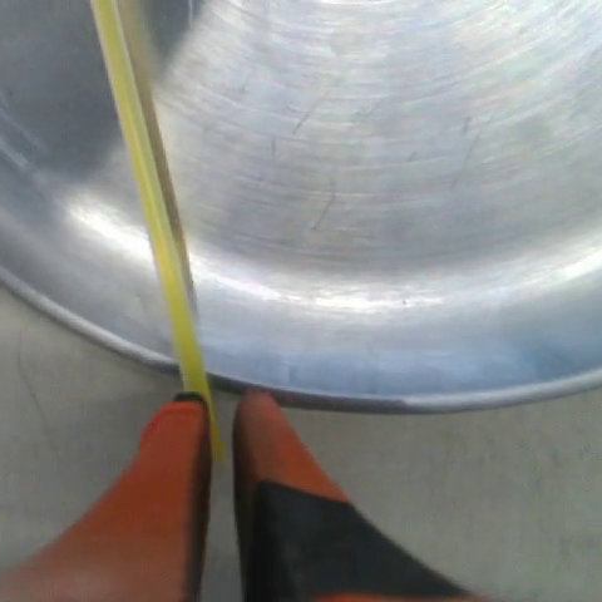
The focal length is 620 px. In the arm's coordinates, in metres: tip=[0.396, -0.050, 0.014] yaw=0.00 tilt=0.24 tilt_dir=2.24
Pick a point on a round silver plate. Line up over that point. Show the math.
Round silver plate: pixel (398, 168)
Where the gripper would land: (239, 398)
Error right in the picture: about 0.033 m
Error up in the picture: about 0.051 m
Picture right, in the arm's axes = (cos(yaw), sin(yaw)) = (cos(0.00), sin(0.00)) = (1.000, 0.000)
Picture up, in the arm's axes = (-sin(yaw), cos(yaw)) = (0.000, 1.000)
Move = error right * picture right + error up * picture up = 0.033 * (1.000, 0.000) + 0.051 * (0.000, 1.000) = (0.033, 0.051) m
Target = tip + move = (0.396, -0.050) + (0.033, 0.051) = (0.429, 0.001) m
Length of the move = sqrt(0.033^2 + 0.051^2) = 0.061 m
Lined up already (within 0.02 m)? 0.061 >= 0.02, so no
